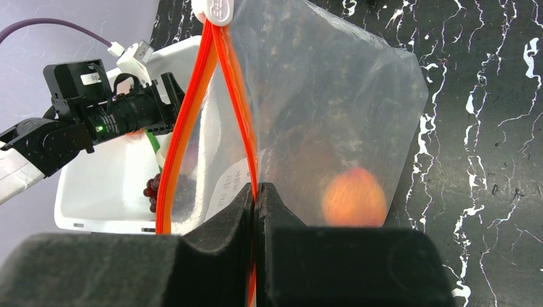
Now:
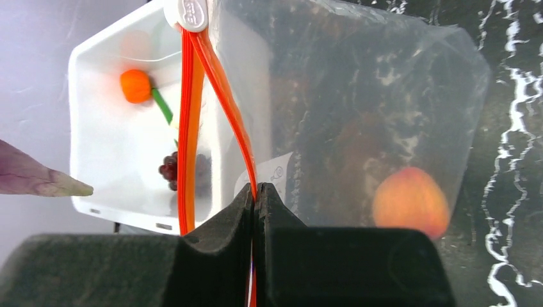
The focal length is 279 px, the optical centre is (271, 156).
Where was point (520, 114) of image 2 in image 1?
[424, 142]
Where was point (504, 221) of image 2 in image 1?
[420, 220]
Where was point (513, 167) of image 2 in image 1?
[422, 179]
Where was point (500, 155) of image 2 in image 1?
[414, 171]
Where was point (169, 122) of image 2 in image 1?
[155, 151]
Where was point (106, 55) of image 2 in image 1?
hidden
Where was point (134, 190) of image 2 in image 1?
[115, 213]
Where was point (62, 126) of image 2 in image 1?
hidden
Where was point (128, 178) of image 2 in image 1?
[110, 201]
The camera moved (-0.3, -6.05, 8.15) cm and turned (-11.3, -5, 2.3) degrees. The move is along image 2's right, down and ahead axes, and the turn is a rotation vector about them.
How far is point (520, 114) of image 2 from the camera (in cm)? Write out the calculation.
Same point in image 1: (424, 142)
Lens distortion: small
Corrected for the turn = (424, 142) rotated by (11.3, 5, -2.3) degrees = (461, 76)
Shift in x = 461 - 520 = -59 px
Pixels from centre = 461 - 271 = 190 px
Depth = (focal length * move right - pixels from centre * move ahead) / shift = (279 * (-0.3) - 190 * 8.15) / (-59) = (-83.7 - 1548.5) / (-59) = -1632.2 / (-59) = 27.7 cm
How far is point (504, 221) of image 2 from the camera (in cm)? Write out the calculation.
Same point in image 1: (420, 220)
Lens distortion: small
Corrected for the turn = (420, 220) rotated by (11.3, 5, -2.3) degrees = (450, 159)
Shift in y = 159 - 221 = -62 px
Pixels from centre = 159 - 156 = 3 px
Depth = (focal length * move down - pixels from centre * move ahead) / shift = (279 * (-6.05) - 3 * 8.15) / (-62) = (-1687.95 - 24.45) / (-62) = -1712.4 / (-62) = 27.6 cm
